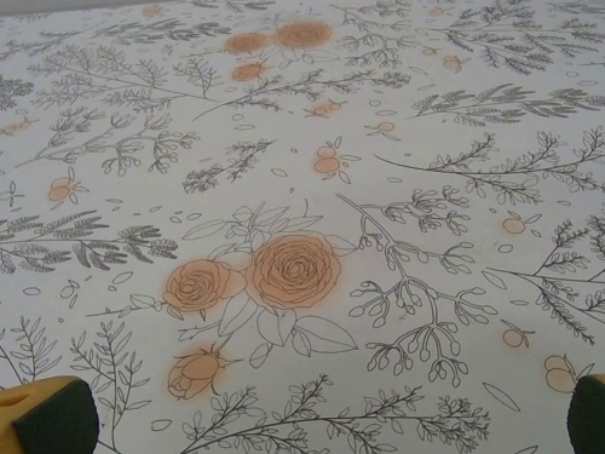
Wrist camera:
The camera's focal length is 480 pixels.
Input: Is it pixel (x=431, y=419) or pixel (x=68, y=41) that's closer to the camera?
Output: Pixel (x=431, y=419) is closer to the camera.
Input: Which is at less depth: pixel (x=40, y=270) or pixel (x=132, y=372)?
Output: Looks like pixel (x=132, y=372).
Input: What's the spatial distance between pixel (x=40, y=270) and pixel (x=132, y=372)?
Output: Estimated: 8 cm.
